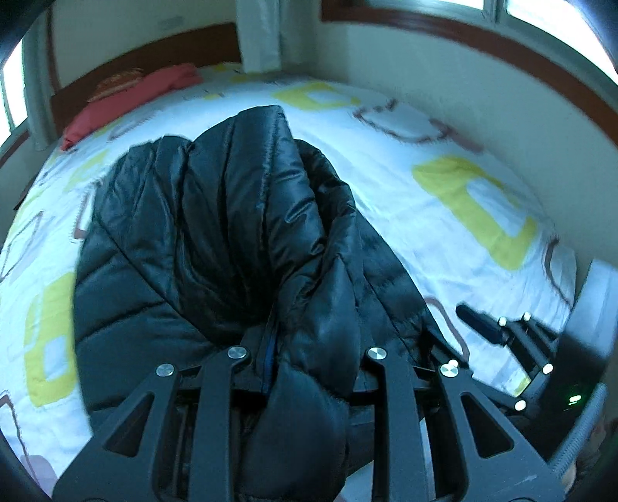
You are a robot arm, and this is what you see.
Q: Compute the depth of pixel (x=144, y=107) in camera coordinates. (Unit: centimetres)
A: 75.0 cm.
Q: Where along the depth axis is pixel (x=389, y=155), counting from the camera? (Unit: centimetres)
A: 38.7 cm.
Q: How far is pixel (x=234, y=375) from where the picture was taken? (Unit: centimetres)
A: 6.8 cm.
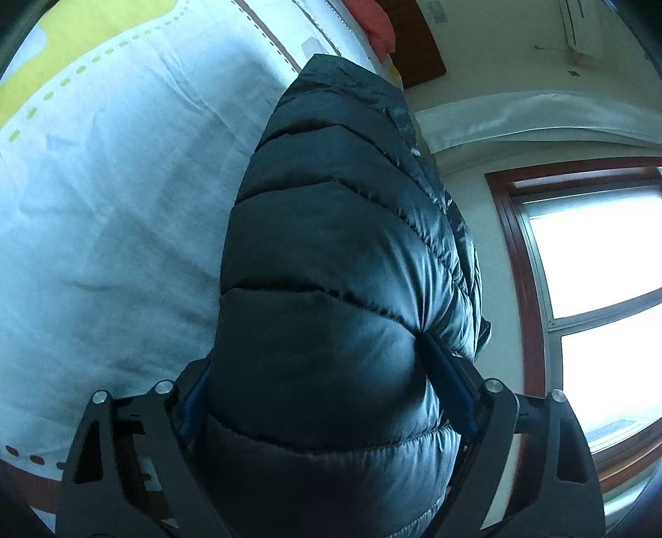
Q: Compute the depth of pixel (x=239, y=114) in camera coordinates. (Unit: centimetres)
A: 14.4 cm.
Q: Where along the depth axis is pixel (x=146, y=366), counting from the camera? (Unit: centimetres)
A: 8.0 cm.
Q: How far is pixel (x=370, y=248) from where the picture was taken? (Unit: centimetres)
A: 9.0 cm.
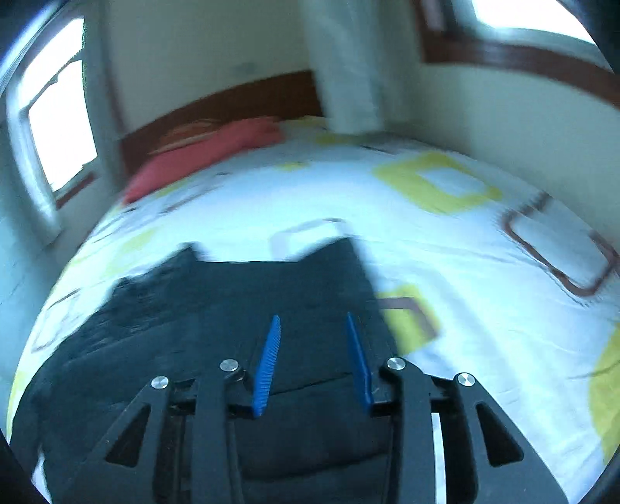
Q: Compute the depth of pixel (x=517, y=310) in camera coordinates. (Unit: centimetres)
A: 18.2 cm.
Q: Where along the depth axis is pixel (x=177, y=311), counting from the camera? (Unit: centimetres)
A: 26.6 cm.
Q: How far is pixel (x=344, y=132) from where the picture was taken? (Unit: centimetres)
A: 58.6 cm.
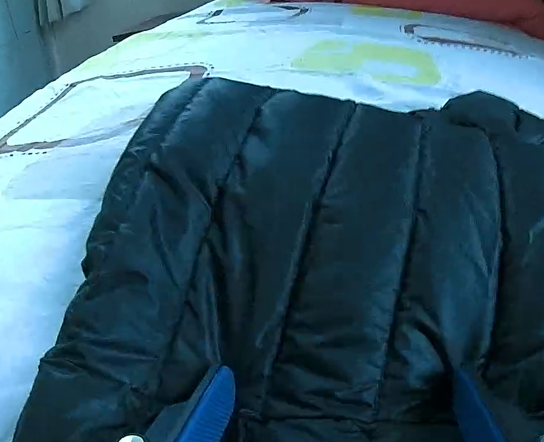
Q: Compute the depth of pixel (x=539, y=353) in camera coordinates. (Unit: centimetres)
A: 9.4 cm.
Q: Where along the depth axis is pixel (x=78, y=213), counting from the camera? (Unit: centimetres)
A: 21.9 cm.
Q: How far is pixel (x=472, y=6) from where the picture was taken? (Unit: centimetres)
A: 79.5 cm.
